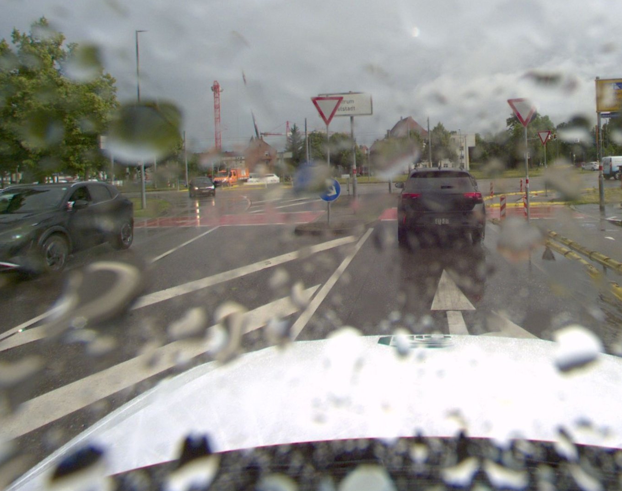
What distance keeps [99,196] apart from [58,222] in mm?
1995

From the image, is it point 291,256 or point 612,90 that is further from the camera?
point 612,90

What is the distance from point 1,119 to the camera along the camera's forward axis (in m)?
33.4

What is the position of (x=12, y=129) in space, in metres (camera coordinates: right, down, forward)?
(-16.14, -6.70, 28.54)

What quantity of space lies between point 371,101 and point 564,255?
971 centimetres

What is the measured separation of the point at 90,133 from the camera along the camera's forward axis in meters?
29.5

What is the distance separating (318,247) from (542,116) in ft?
20.4

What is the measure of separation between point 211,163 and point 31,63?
123 feet

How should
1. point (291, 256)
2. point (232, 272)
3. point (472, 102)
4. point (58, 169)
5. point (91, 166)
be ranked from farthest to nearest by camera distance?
point (58, 169)
point (91, 166)
point (472, 102)
point (291, 256)
point (232, 272)

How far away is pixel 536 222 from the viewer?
1081 cm

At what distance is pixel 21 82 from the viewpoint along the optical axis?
104 feet

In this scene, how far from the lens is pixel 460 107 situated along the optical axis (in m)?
10.5

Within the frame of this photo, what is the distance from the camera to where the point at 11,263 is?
8.84 m

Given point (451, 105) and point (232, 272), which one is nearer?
point (232, 272)

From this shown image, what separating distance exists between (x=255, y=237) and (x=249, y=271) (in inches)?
162

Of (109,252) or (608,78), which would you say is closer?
(109,252)

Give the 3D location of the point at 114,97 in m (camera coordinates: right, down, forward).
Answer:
(-11.91, -9.31, 30.30)

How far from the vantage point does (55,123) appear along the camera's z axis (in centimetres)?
2979

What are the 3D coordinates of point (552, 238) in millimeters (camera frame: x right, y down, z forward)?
(5045, -69, 8592)

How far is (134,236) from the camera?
12.0 meters

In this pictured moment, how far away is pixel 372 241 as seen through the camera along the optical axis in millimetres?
8565

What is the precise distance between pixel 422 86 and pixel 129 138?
67.7ft

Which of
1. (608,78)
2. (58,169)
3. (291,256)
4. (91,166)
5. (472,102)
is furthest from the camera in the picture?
(58,169)
